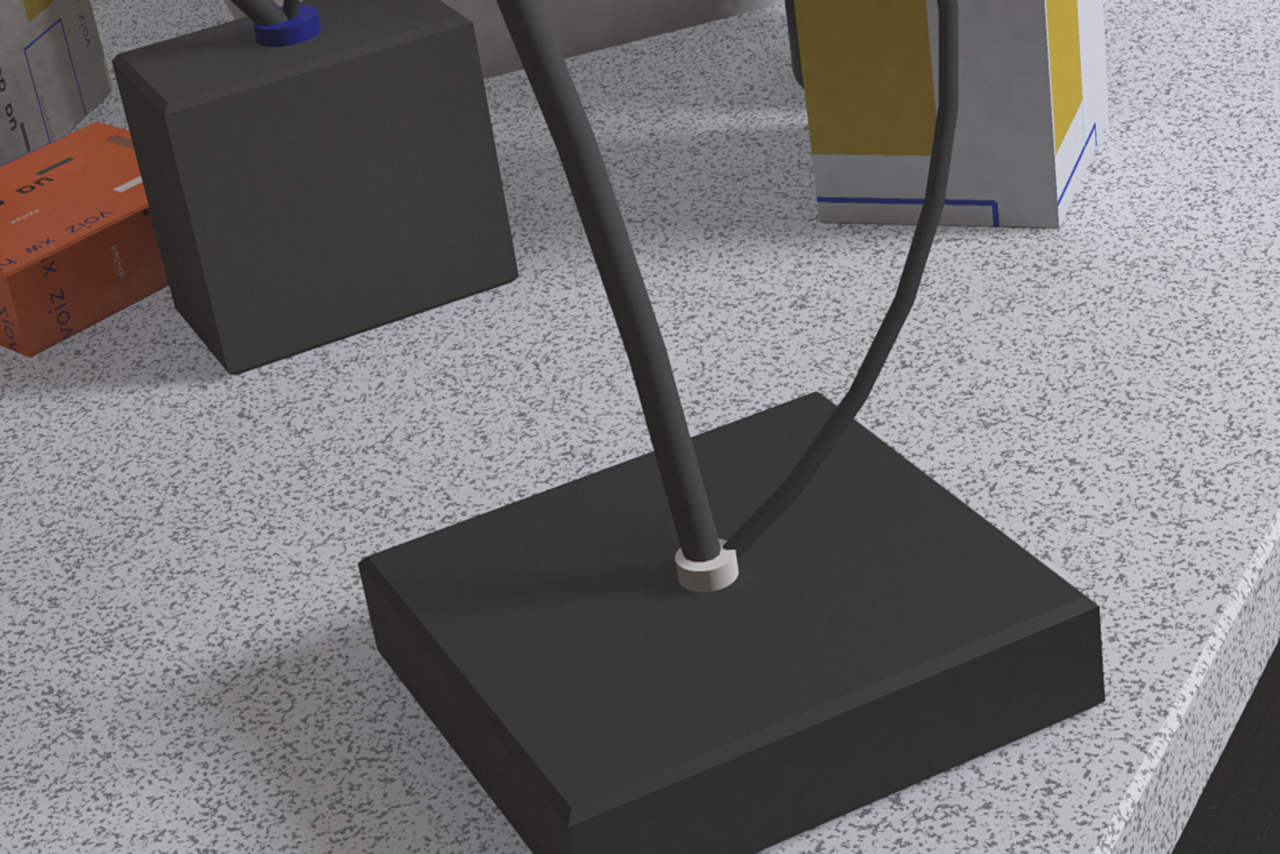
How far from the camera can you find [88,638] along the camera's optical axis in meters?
0.574

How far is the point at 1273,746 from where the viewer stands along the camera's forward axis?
1586 mm

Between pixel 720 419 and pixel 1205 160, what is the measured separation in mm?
181

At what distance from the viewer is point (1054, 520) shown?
1.839 ft

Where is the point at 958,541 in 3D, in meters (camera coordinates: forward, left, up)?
(0.509, -0.064, -0.023)

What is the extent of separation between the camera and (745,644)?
1.602 feet

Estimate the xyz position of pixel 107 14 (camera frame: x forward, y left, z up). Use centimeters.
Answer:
(96.0, 20.2, 15.6)

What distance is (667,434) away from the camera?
49.9cm

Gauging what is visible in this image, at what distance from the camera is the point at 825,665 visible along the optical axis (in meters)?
0.478

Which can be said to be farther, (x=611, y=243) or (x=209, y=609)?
(x=209, y=609)

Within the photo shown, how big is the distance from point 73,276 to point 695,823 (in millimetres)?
320

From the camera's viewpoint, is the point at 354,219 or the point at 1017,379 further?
the point at 354,219

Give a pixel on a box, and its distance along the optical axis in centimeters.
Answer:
(73,238), 70.8 centimeters

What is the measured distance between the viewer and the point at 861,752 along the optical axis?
0.474 m

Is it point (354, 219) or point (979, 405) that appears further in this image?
point (354, 219)

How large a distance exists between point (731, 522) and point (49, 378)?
0.247 meters

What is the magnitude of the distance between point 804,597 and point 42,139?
16.87 inches

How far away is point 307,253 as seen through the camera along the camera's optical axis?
2.205ft
